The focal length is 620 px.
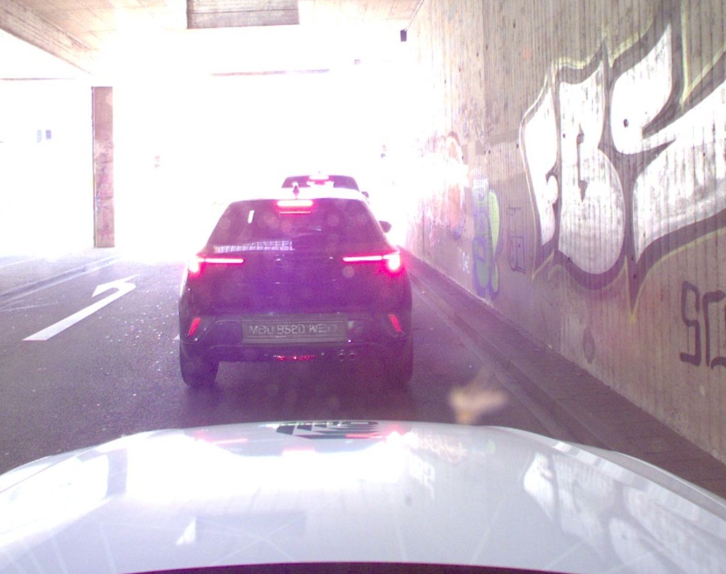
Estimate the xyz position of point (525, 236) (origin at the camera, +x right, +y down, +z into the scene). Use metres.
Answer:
(1.57, -0.52, 6.25)

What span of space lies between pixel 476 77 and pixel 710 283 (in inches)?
192

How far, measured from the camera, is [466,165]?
8.39 meters

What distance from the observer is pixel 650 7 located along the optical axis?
3.70m

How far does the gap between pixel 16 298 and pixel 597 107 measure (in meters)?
7.87

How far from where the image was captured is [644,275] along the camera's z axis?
4.04 metres

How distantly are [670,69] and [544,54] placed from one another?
1.92 meters

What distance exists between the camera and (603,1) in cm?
425

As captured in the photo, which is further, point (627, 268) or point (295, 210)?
point (295, 210)

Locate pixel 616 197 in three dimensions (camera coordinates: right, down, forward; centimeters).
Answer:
(172, -63, 434)

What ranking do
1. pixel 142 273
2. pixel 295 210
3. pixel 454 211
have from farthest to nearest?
pixel 142 273 > pixel 454 211 > pixel 295 210

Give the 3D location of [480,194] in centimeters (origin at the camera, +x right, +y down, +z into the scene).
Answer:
(143, -118, 778)

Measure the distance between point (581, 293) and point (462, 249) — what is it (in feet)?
12.7

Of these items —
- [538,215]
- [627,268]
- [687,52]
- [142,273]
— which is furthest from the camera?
[142,273]

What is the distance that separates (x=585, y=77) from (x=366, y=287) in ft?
7.41

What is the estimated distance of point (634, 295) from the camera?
13.9ft

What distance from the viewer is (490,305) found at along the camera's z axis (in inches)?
296

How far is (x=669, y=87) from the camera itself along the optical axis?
3.58 metres

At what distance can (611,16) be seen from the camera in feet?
13.6

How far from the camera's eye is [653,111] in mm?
3797

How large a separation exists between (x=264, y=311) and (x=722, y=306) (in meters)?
2.75

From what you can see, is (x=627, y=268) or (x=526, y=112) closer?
(x=627, y=268)

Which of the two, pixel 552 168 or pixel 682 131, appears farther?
pixel 552 168
